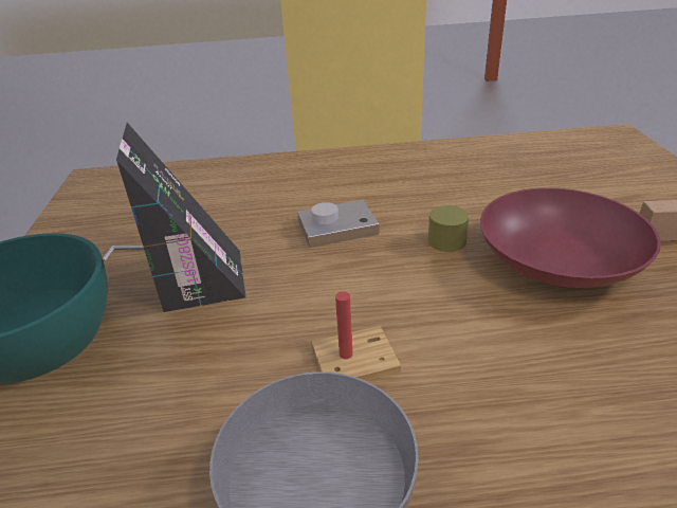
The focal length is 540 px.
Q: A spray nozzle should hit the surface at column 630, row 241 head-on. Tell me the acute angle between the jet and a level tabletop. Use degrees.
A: approx. 46 deg
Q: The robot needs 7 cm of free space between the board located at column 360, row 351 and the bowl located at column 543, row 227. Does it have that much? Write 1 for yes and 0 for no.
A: 1
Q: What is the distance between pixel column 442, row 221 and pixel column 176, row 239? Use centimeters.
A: approx. 29 cm
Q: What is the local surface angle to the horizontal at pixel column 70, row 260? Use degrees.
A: approx. 77 deg
